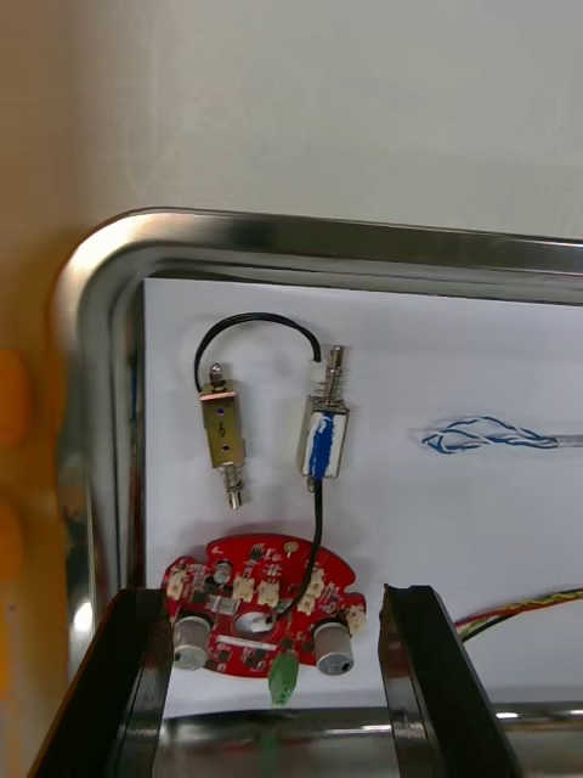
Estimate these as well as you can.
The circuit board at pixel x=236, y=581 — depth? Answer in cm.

19.6cm

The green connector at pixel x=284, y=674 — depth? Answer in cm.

21.4cm

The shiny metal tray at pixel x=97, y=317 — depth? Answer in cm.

15.9cm

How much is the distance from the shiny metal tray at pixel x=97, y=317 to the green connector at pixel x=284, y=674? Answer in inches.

6.9in

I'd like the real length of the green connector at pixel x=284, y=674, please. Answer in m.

0.022m

